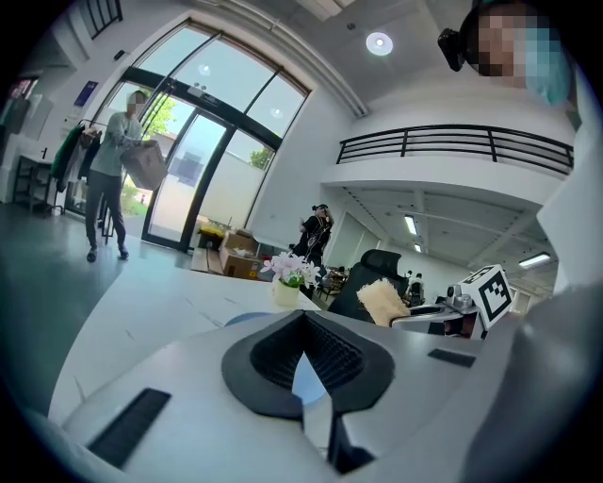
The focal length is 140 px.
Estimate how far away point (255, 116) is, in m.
2.211
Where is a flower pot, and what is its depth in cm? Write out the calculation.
Location: (285, 295)
Opposite edges: (272, 292), (298, 296)
Size in pixels = √((298 - 272)² + (296 - 292)²) = 26 px
Real size ≈ 10.1 cm
Depth = focal length × real size / size in pixels = 140 × 10.1 / 26 = 54.4 cm
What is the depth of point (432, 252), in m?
4.202
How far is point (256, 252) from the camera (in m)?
2.149
